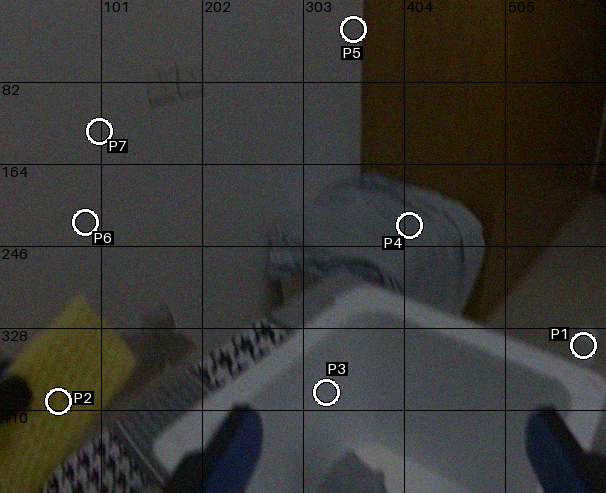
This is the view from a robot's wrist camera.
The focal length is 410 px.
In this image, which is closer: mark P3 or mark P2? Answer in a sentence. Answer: Looking at mark P3 and mark P2, what sits nearer the lens is mark P2.
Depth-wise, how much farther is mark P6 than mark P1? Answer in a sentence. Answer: Along the optical axis, mark P6 is offset behind mark P1 by 69.0 centimetres.
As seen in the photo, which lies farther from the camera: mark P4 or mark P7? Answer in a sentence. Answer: Of mark P4 and mark P7, the more distant from the viewpoint is mark P4.
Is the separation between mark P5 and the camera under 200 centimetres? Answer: yes
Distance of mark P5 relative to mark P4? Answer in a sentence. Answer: The segment joining mark P4 and mark P5 has a length of 77.0 centimetres.
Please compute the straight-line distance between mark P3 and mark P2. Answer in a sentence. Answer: Mark P2 lies at a distance from mark P3 of about 16.2 centimetres.
